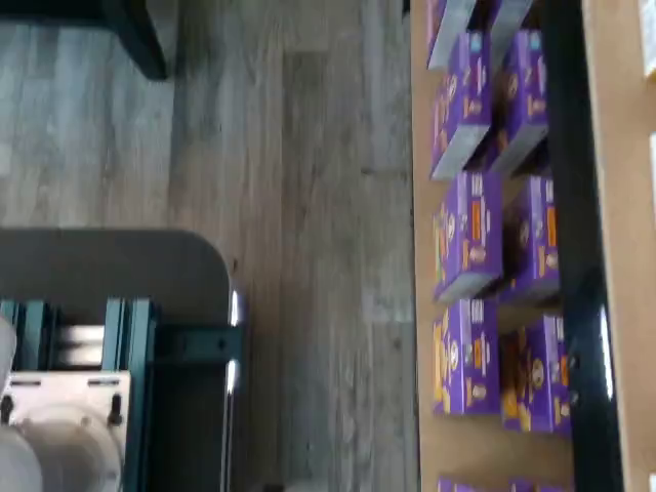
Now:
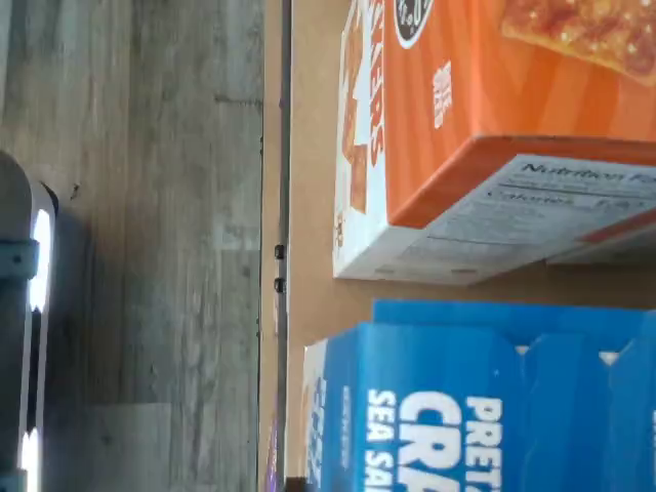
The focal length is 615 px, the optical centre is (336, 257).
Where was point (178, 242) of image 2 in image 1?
[330, 315]
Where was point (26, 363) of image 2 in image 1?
[223, 447]
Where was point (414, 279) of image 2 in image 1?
out of view
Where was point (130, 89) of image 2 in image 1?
[283, 168]
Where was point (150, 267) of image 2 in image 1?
[304, 340]
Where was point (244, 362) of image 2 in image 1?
[399, 439]
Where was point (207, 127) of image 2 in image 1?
[355, 201]
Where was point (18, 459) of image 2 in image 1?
out of view
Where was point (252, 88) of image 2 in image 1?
[398, 160]
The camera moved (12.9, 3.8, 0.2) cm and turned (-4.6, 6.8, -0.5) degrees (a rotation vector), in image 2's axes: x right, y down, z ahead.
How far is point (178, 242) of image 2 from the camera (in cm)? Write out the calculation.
Match in image 1: (330, 315)
Lens distortion: small
With the camera's turn undone = (330, 315) rotated by (4.6, -6.8, 0.5) degrees = (256, 265)
Shift in x = 256 - 178 = 78 px
Pixels from centre = 256 - 336 = -80 px
Depth = (focal length * move right - pixels from centre * move ahead) / shift = (615 * 12.9 - (-80) * 0.2) / 78 = (7933.5 - (-16)) / 78 = 7949.5 / 78 = 101.9 cm
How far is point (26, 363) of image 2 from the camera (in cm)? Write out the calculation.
Match in image 1: (223, 447)
Lens distortion: small
With the camera's turn undone = (223, 447) rotated by (4.6, -6.8, 0.5) degrees = (147, 397)
Shift in x = 147 - 26 = 121 px
Pixels from centre = 147 - 336 = -189 px
Depth = (focal length * move right - pixels from centre * move ahead) / shift = (615 * 12.9 - (-189) * 0.2) / 121 = (7933.5 - (-37.8)) / 121 = 7971.3 / 121 = 65.9 cm
